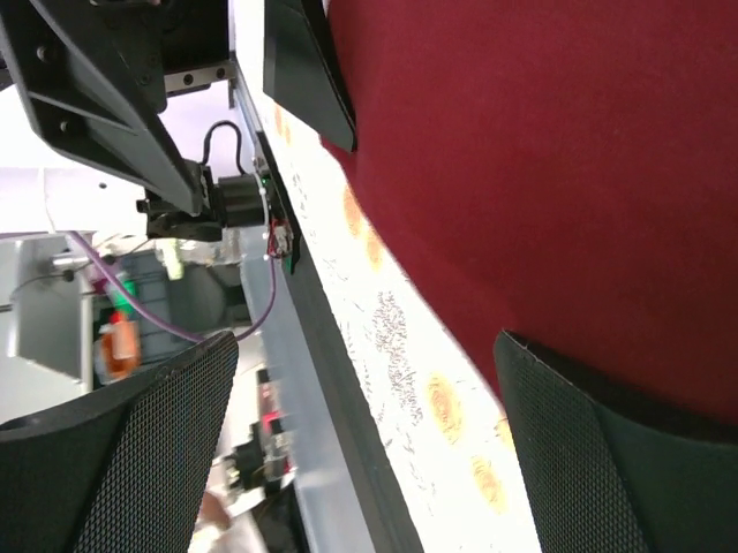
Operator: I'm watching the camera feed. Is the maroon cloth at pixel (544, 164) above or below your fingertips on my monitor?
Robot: above
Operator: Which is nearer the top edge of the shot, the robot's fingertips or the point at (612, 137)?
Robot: the point at (612, 137)
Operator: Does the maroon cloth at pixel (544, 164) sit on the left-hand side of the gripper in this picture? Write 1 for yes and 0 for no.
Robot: 0
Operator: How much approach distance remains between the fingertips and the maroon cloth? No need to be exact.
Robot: roughly 20 mm
